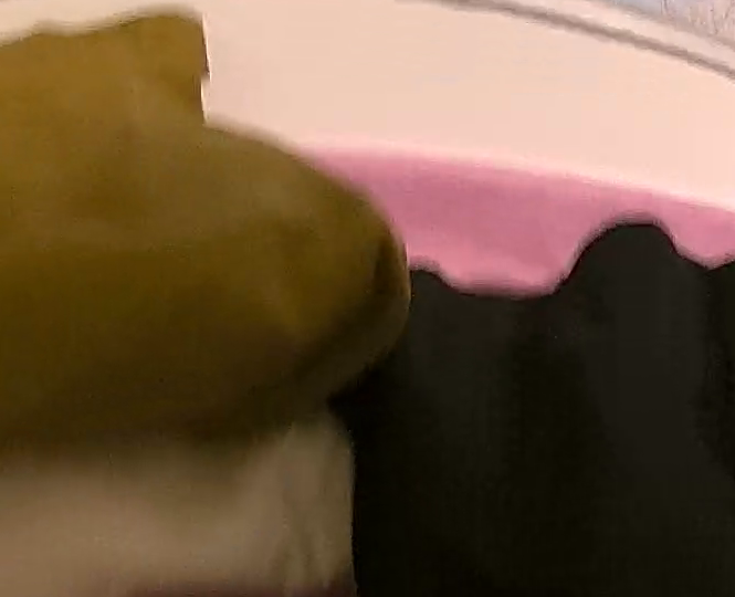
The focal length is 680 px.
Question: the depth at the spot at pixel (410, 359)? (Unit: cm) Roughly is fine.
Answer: 17 cm

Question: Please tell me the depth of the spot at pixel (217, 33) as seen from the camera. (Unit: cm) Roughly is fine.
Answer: 31 cm

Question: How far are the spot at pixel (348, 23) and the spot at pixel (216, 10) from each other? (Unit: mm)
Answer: 63 mm

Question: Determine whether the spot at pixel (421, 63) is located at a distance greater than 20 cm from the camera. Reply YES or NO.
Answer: YES

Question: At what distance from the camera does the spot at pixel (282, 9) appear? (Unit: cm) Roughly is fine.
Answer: 31 cm

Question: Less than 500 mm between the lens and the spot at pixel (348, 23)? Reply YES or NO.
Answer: YES

